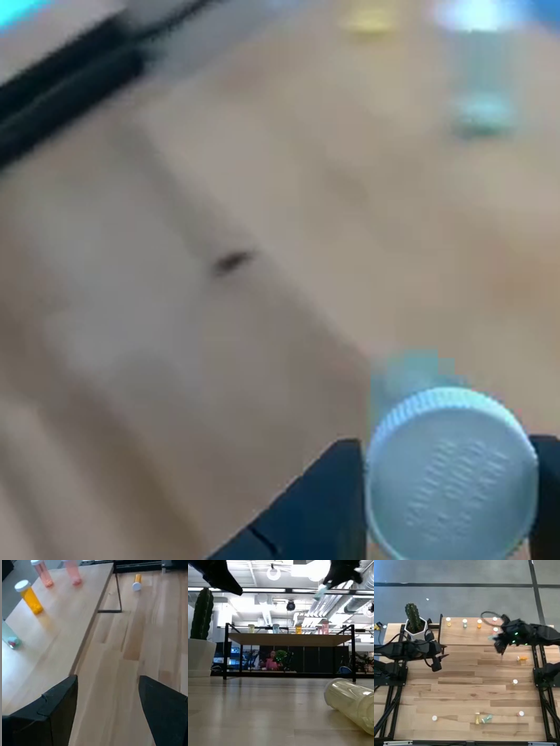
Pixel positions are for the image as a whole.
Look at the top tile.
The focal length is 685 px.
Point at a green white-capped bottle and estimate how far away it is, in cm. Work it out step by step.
Location: (449, 483)
Edges: (367, 463), (537, 463)
Apparent size = 537 - 367 = 170 px
Real size ≈ 2.4 cm
Depth = focal length × real size / apparent size = 685 × 2.4 / 170 = 9.7 cm
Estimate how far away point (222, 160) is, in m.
0.35
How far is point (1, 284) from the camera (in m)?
0.53
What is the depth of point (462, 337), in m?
0.28
